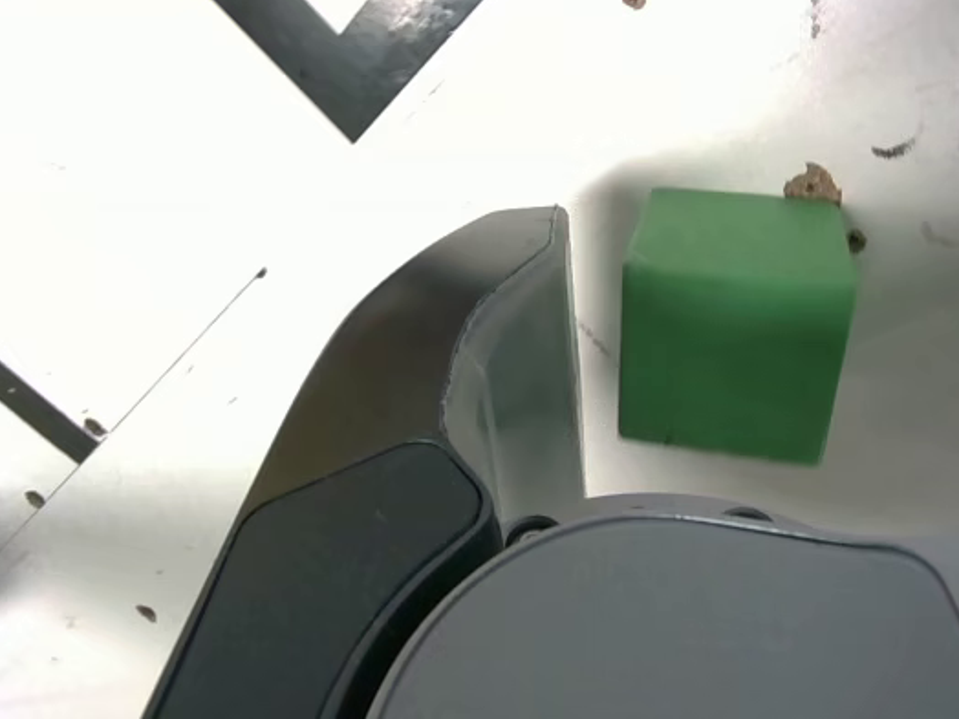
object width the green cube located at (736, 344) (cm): 4.0
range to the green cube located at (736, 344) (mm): 128
